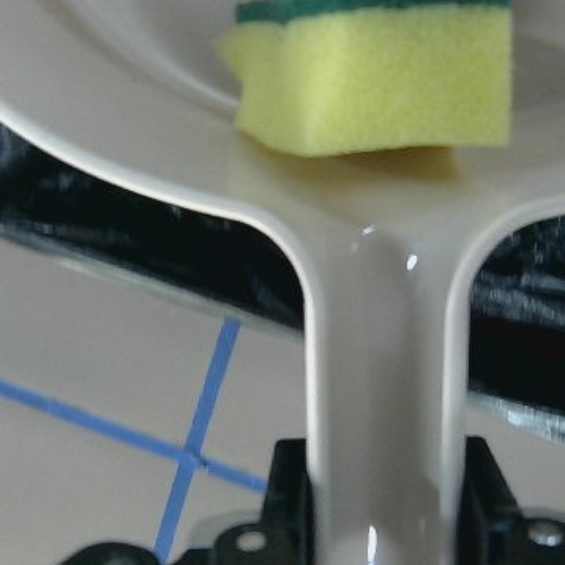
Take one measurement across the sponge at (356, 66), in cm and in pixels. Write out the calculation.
Actual size ≈ 6.7 cm
Edges: (235, 74), (509, 57)
Size in pixels = sqrt((509 - 235)^2 + (74 - 57)^2) = 275 px
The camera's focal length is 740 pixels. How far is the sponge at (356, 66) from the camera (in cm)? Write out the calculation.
Depth = focal length * actual size / size in pixels = 740 * 6.7 / 275 = 18.0 cm
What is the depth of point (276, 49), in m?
0.175
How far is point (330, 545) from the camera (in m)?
0.146
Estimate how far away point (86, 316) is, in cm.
41.5
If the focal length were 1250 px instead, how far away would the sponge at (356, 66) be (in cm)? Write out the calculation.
Depth = focal length * actual size / size in pixels = 1250 * 6.7 / 275 = 30.5 cm
